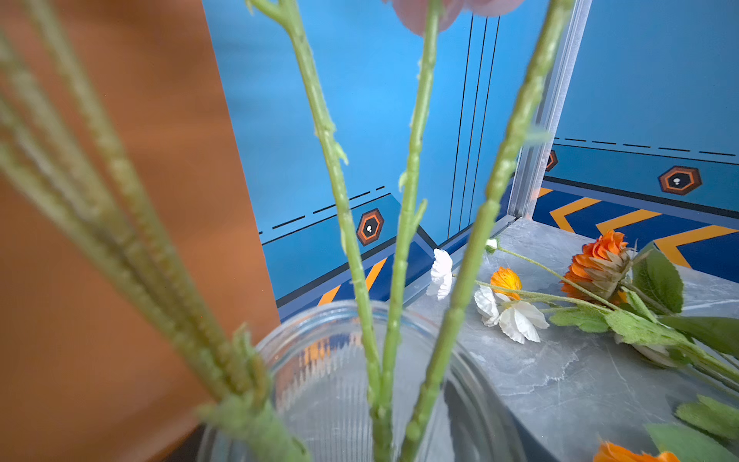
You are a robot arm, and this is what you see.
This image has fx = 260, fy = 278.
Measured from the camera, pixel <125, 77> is 0.151 m away.
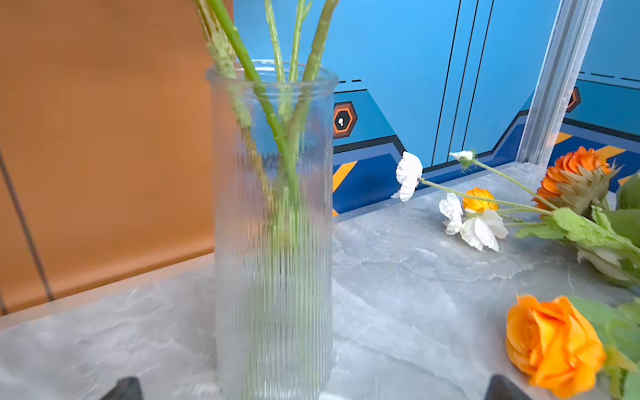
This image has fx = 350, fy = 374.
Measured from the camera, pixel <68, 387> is 0.244 m away.
